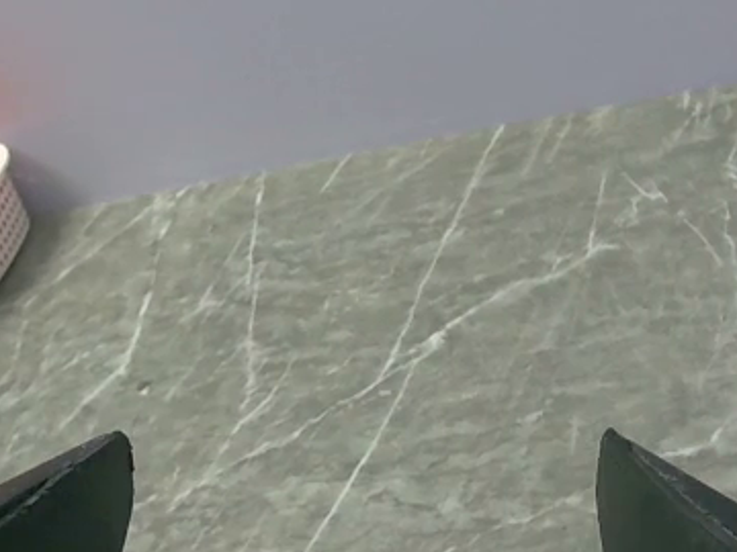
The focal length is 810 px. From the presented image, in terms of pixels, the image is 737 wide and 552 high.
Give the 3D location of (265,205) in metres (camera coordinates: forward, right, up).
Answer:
(0.776, -0.098, 0.066)

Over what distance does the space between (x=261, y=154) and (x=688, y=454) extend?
0.53m

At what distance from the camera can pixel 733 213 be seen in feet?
1.88

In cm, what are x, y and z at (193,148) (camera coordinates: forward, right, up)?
(83.4, -17.7, 12.8)

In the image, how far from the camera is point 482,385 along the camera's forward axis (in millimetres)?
524

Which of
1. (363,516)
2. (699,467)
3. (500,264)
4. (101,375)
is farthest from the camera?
(101,375)

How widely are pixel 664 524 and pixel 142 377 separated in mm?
577

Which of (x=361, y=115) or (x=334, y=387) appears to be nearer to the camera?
(x=334, y=387)

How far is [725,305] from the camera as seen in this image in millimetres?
512

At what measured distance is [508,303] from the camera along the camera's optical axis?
575mm

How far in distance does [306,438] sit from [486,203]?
25.8 centimetres

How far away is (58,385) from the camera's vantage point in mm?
665

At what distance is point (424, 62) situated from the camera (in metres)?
0.73

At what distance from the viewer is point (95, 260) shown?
79.5 centimetres

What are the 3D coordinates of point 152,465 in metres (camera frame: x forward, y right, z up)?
(0.562, -0.153, -0.134)

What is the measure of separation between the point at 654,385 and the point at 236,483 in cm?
27.5

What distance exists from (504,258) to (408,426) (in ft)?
0.54

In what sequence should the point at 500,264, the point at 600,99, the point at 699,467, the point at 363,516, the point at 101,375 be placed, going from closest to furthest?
the point at 699,467 → the point at 363,516 → the point at 500,264 → the point at 101,375 → the point at 600,99

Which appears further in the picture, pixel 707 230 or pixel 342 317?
pixel 342 317

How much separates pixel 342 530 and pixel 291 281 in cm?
25.6

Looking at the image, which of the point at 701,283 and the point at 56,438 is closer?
the point at 701,283

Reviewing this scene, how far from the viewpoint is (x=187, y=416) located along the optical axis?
58.8 cm

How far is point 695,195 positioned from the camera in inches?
23.70
